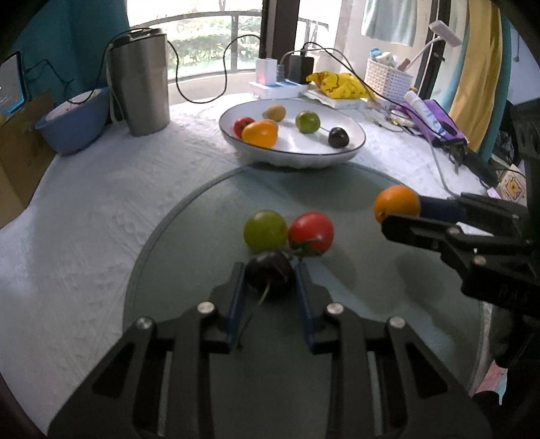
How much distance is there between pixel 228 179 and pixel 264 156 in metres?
0.040

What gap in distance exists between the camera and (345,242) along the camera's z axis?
0.497 ft

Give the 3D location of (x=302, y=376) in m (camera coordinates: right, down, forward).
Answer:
(0.019, 0.088, 0.090)

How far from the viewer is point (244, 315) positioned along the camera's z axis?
0.113 meters

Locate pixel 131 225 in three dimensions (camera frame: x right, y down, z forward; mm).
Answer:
(-116, 6, 149)

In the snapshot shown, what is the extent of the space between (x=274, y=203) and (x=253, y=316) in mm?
94

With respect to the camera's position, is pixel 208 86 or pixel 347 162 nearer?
pixel 347 162

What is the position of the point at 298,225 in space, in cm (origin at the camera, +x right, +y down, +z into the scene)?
(1.9, 0.5, 12.9)

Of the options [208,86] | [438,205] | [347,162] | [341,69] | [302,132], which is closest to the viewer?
[438,205]

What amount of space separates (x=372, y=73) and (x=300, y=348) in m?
0.569

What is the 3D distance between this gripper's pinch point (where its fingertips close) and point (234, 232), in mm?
41

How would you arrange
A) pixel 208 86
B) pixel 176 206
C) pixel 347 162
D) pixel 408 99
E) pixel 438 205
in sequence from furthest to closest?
pixel 208 86 → pixel 408 99 → pixel 347 162 → pixel 176 206 → pixel 438 205

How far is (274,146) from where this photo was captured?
22.5 centimetres

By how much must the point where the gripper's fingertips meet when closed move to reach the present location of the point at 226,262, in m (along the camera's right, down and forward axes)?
(-0.028, -0.005, 0.005)

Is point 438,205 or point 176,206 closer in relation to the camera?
point 438,205

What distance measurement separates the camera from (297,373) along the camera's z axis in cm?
9.1

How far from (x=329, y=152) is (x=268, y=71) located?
0.814ft

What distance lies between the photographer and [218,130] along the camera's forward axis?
10.21 inches

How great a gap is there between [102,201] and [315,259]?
0.691 feet

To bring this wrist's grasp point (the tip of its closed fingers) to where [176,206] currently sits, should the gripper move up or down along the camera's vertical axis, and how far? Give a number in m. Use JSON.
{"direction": "up", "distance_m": 0.044}

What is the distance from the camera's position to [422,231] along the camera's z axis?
0.312 ft

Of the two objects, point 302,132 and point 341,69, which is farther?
point 341,69

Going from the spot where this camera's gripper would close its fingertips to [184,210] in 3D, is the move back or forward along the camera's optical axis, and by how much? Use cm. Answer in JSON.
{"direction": "forward", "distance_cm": 3.1}

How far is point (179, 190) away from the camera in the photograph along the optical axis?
0.179m

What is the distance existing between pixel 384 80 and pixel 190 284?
538 mm

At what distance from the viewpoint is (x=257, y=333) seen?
0.106 m

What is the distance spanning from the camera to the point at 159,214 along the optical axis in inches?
6.26
